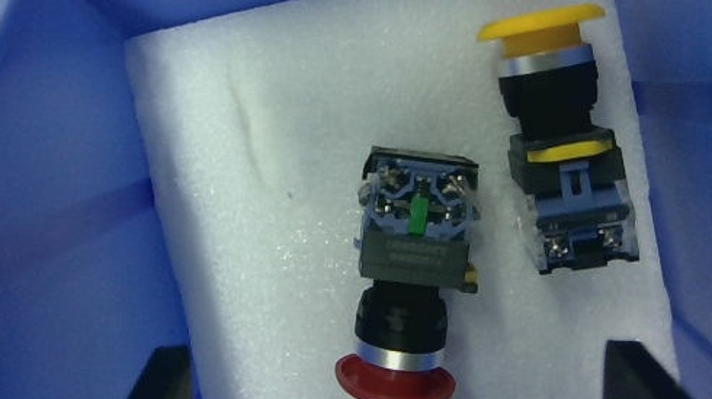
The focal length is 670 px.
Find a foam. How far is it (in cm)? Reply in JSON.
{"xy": [266, 105], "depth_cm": 24.1}
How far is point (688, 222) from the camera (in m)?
0.204
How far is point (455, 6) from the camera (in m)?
0.233
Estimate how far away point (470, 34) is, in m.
0.232
